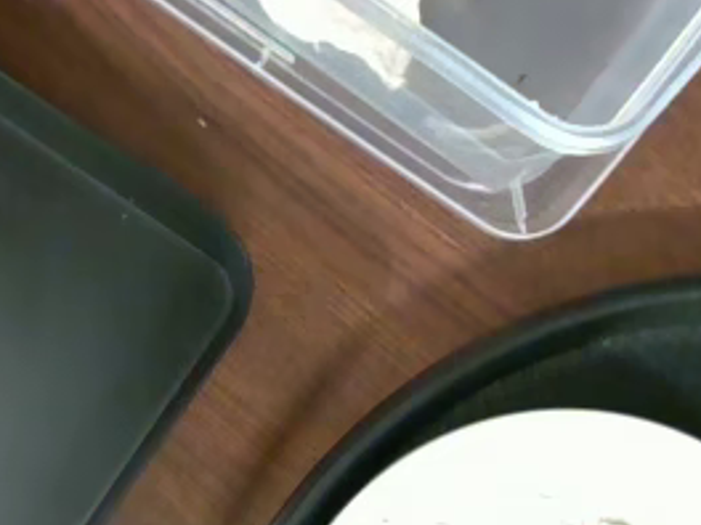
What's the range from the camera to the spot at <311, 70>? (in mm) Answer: Approx. 299 millimetres
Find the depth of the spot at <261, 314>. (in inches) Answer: Approx. 11.5 inches
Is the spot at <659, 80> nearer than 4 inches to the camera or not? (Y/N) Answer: N
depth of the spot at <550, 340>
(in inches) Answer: Approx. 11.1 inches
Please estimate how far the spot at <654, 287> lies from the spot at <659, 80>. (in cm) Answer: Approx. 9.9 centimetres
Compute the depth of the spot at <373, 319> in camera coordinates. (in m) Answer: Approx. 0.293 metres
